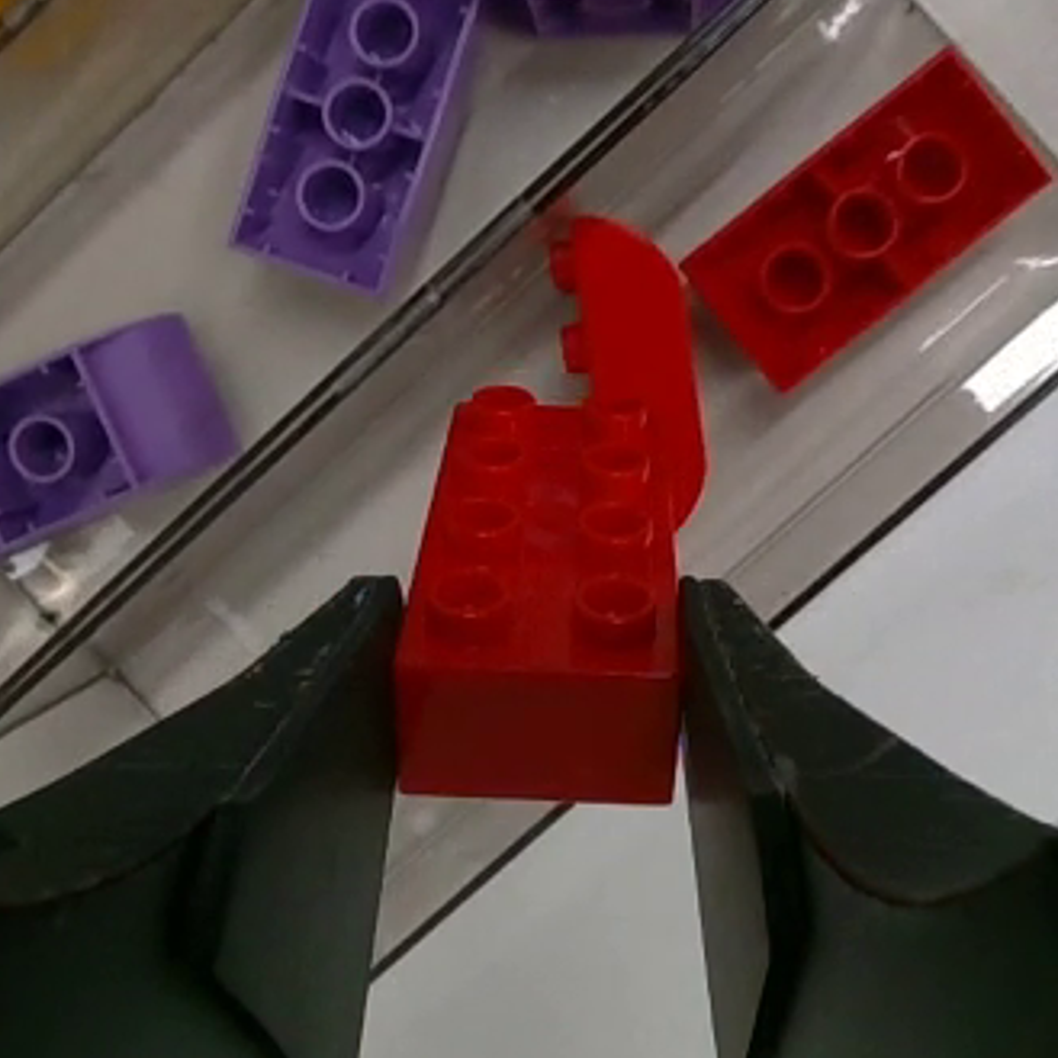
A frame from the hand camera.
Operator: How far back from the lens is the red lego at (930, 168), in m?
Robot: 0.233 meters.
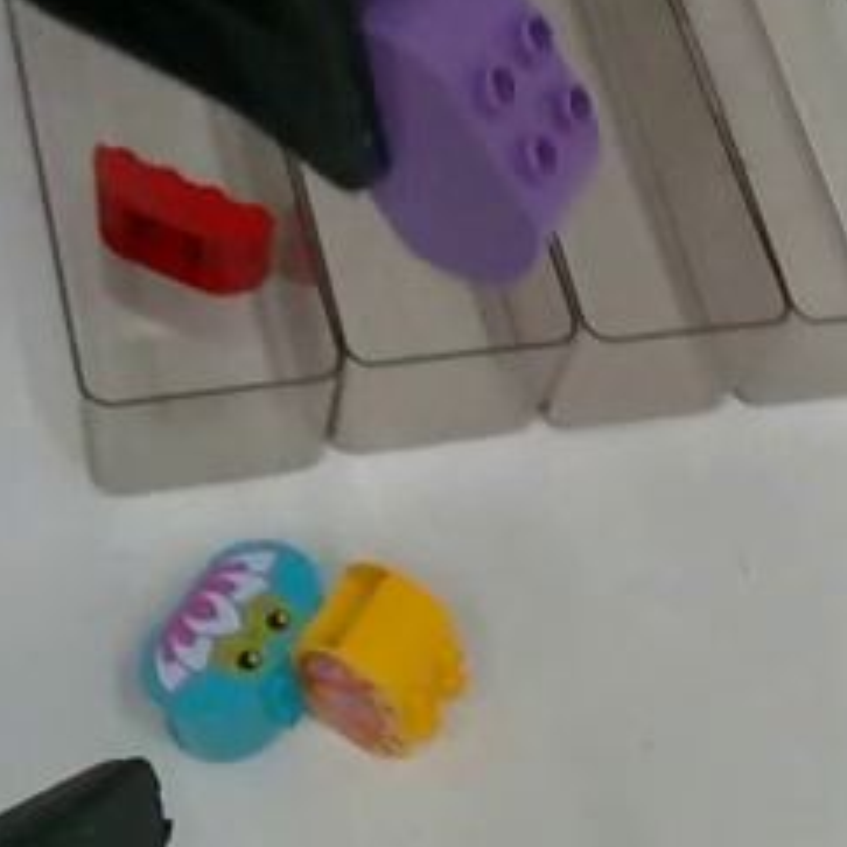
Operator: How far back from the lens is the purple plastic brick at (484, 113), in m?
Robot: 0.271 meters.
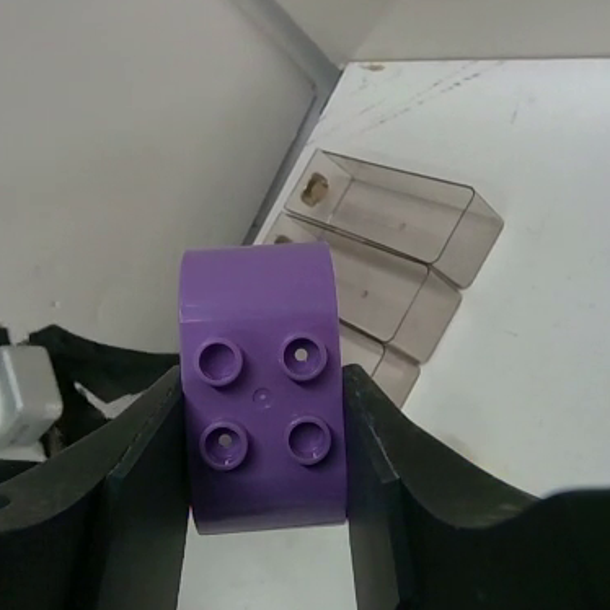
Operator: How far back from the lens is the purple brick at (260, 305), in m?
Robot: 0.130 meters.
